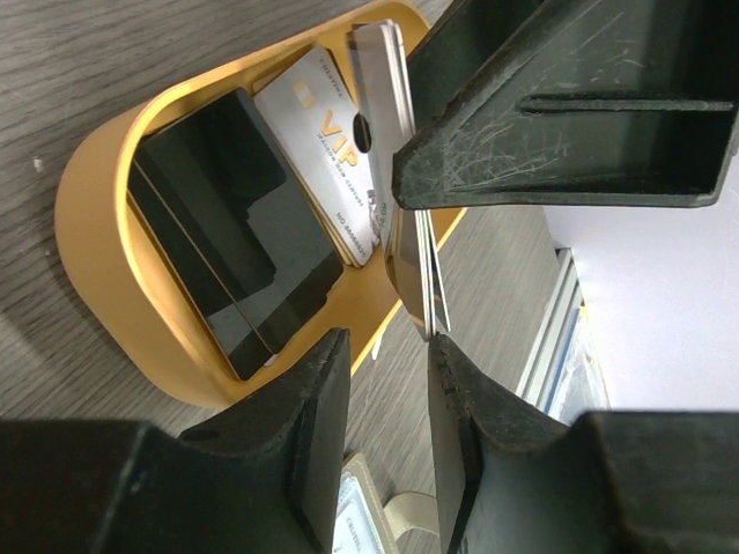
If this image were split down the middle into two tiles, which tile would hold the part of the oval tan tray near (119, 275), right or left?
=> left
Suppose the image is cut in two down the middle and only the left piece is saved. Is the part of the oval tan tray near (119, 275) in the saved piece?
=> yes
